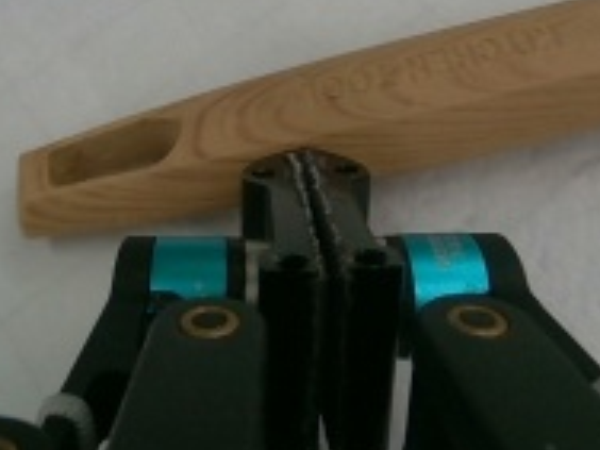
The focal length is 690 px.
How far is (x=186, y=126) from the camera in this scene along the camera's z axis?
0.112 metres

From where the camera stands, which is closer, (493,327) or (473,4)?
(493,327)

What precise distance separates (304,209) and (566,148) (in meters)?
0.056

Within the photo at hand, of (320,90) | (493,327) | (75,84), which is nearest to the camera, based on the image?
(493,327)

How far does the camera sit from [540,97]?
10.8cm

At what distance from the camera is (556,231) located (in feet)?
0.374

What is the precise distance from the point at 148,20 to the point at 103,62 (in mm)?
13

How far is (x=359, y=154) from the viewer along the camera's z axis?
4.16 inches

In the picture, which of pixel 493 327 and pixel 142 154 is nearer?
pixel 493 327

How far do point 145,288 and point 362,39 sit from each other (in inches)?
2.84

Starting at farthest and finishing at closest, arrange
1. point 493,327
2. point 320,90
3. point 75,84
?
1. point 75,84
2. point 320,90
3. point 493,327

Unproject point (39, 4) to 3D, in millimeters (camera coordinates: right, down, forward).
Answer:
(-54, -46, 138)

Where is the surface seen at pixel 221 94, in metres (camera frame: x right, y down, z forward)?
(-0.013, -0.022, 0.114)

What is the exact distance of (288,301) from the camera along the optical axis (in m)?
0.075

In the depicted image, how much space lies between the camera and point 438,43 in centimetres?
11.1

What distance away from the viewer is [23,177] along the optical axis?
0.115 m

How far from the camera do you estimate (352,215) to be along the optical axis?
8.4 cm

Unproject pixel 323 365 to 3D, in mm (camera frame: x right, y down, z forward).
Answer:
(2, 16, 79)

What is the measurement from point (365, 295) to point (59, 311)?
6.2 centimetres

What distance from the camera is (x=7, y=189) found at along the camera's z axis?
12.2 centimetres

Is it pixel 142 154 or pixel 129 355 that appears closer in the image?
pixel 129 355

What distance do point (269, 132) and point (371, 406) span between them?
42 millimetres
